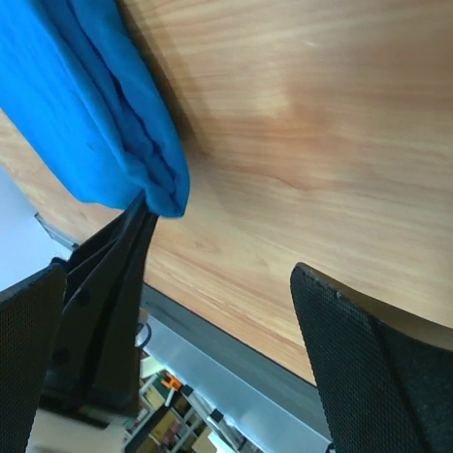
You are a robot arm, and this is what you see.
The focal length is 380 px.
quick check: the blue cloth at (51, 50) left or right of the tool tip left
From the tips of the fingers, how far forward along the approach axis is the blue cloth? 11.3 centimeters
